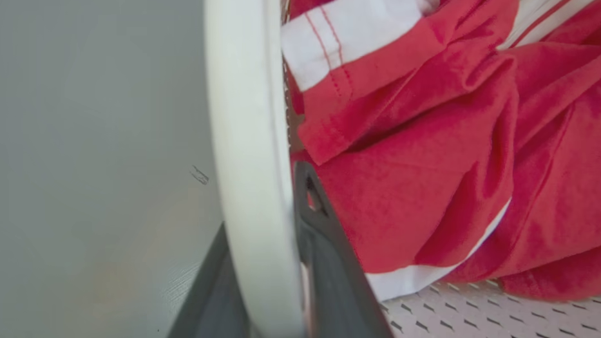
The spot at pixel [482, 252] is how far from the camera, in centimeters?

15.1 centimeters

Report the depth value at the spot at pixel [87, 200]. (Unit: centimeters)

20.4 centimeters

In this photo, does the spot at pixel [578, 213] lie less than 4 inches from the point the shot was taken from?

nope

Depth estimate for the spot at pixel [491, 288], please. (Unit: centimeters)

17.2 centimeters

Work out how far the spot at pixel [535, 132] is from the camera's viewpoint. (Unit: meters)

0.142 meters

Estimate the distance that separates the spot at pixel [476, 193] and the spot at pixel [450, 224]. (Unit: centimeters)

1.7 centimeters

